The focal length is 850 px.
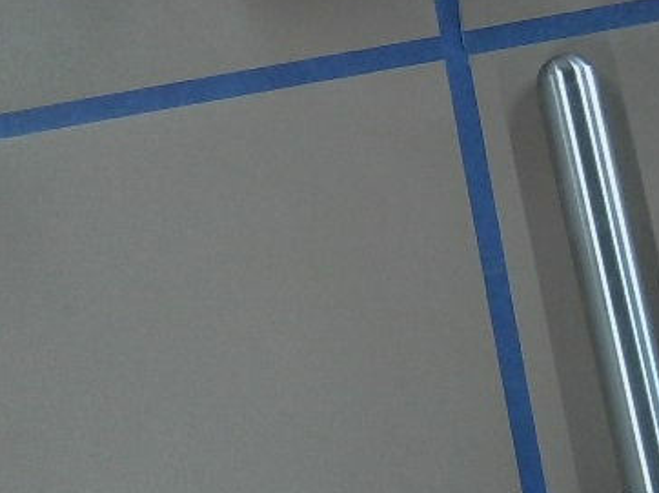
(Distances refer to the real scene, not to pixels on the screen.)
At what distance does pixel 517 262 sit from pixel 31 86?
209mm

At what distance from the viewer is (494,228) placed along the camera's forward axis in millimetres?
339

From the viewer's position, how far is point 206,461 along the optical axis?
352mm

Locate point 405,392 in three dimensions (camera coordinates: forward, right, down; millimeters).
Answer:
(343, 31, 59)

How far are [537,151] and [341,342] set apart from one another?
11.1 centimetres

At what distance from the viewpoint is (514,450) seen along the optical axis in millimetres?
339

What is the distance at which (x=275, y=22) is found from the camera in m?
0.346

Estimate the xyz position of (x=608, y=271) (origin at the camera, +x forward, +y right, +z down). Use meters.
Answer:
(0.318, 0.108, 0.010)

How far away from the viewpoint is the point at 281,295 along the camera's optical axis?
0.348 meters

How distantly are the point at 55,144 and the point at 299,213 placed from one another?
0.102 meters

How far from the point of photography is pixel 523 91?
0.337 m

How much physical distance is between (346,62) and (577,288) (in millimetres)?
131

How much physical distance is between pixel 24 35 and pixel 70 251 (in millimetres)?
89

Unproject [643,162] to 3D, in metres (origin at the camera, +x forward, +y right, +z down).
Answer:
(0.332, 0.127, -0.034)

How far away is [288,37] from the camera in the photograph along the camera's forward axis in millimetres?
346

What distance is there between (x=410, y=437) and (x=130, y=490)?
0.380 feet

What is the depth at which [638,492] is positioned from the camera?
1.042ft

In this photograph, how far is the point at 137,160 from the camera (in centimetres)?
35.3
